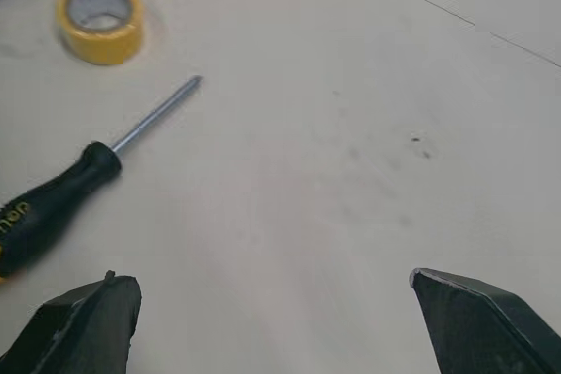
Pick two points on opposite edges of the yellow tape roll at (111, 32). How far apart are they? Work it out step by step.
True span ≈ 4.1 cm
Endpoints: (62, 32), (142, 32)
Span in the image = 142 - 62 = 80 px
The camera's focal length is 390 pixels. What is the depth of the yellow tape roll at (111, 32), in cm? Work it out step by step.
Depth = focal length * true span / span in the image = 390 * 4.1 / 80 = 20.0 cm
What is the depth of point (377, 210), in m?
0.204
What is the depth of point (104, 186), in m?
0.192
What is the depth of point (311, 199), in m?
0.202
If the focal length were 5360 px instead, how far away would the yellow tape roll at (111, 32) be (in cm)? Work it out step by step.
Depth = focal length * true span / span in the image = 5360 * 4.1 / 80 = 274.7 cm
